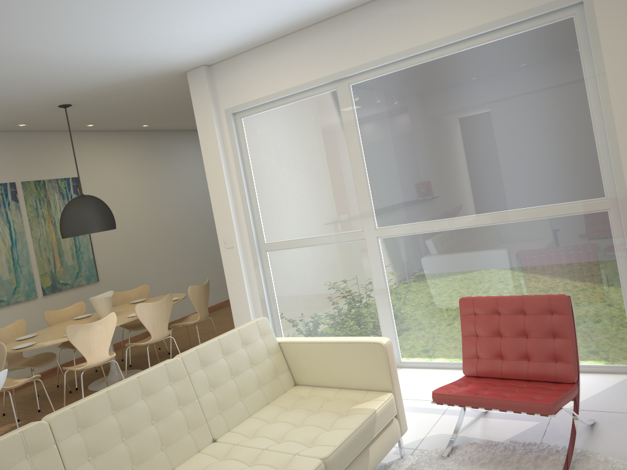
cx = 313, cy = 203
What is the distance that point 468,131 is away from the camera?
170 inches

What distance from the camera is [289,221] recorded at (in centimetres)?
539

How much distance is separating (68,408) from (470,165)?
10.7 feet

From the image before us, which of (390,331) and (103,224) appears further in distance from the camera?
(103,224)

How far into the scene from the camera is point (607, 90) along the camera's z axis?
3.71 metres

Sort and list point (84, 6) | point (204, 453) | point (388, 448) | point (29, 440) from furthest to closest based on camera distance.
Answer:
point (84, 6)
point (388, 448)
point (204, 453)
point (29, 440)

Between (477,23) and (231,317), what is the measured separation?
238 inches

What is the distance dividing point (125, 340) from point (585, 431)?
6425 millimetres

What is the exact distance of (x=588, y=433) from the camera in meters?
3.18

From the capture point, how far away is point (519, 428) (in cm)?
340

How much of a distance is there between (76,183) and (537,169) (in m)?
6.13

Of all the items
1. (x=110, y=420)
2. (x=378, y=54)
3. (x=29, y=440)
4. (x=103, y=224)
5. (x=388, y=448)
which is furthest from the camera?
(x=103, y=224)

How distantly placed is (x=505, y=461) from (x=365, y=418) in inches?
33.3

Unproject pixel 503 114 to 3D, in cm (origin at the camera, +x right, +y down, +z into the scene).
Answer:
(146, -68, 416)

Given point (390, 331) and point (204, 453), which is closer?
point (204, 453)

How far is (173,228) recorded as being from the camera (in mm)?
8963

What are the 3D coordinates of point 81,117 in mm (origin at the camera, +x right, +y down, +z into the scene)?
(-2989, -1096, 6972)

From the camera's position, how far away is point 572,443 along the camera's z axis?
9.69ft

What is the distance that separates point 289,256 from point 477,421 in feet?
8.04

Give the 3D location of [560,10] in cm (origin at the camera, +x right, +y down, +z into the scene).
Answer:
(176, -137, 385)

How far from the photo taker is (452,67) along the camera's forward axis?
14.2ft

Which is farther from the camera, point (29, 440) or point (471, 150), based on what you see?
point (471, 150)

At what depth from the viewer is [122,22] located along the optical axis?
13.2ft
